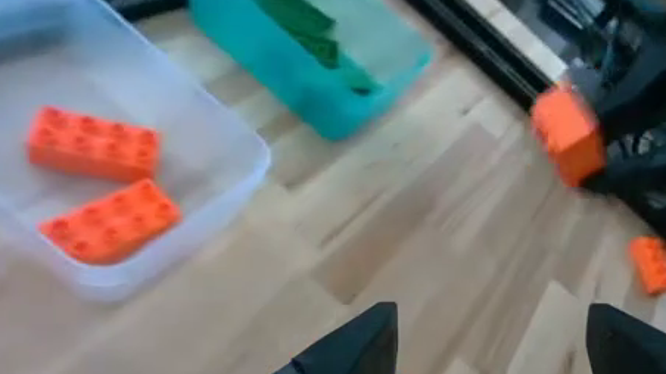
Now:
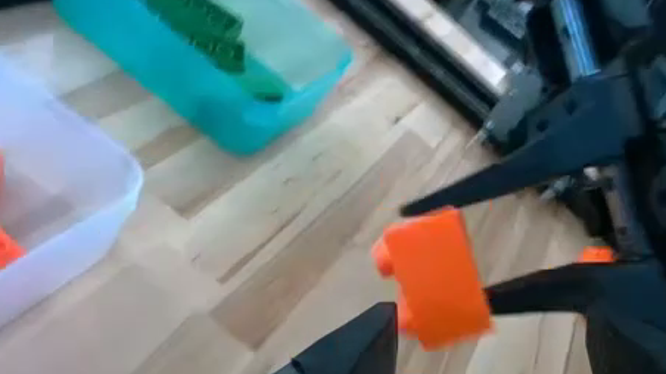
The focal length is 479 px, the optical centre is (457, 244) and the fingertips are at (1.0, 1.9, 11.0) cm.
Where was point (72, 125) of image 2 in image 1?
[215, 110]
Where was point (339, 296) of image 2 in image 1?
[414, 265]
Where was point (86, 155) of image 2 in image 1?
[226, 137]
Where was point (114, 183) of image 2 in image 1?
[245, 159]
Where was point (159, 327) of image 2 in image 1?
[271, 283]
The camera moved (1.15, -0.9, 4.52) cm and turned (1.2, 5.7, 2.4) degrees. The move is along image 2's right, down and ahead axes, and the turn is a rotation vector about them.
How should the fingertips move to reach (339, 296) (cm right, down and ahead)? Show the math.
In image 1: (414, 265)
Lens distortion: small
Without the rotation = (414, 265) rotated by (-1.2, -5.7, -2.4) degrees = (366, 278)
Shift in x = 366 − 339 = 27 px
Pixels from centre = 366 − 457 = -91 px
Depth = (focal length × move right − pixels from centre × move ahead) / shift = (479 × 1.15 − (-91) × 4.52) / 27 = (550.85 − (-411.32)) / 27 = 962.17 / 27 = 35.6 cm
Right of the camera = (x − centre x) × depth / focal length = (339 − 457) × 35.6 / 479 = -8.8 cm
Down from the camera = (y − centre y) × depth / focal length = (296 − 244) × 35.6 / 479 = 3.9 cm
Offset = (right, down, depth) − fingertips = (-8.8, 3.9, 35.6) − (1.0, 1.9, 11.0) = (-9.8, 2.0, 24.6) cm
Is that point where the fingertips would close? no
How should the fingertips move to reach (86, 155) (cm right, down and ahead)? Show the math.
In image 1: (226, 137)
Lens distortion: small
Without the rotation = (226, 137) rotated by (-1.2, -5.7, -2.4) degrees = (161, 153)
Shift in x = 161 − 86 = 75 px
Pixels from centre = 161 − 457 = -296 px
Depth = (focal length × move right − pixels from centre × move ahead) / shift = (479 × 1.15 − (-296) × 4.52) / 75 = (550.85 − (-1337.92)) / 75 = 1888.77 / 75 = 25.2 cm
Right of the camera ≈ -19.8 cm
Down from the camera ≈ -4.7 cm
Offset = (right, down, depth) − fingertips = (-19.8, -4.7, 25.2) − (1.0, 1.9, 11.0) = (-20.8, -6.6, 14.2) cm
Is that point where the fingertips would close? no
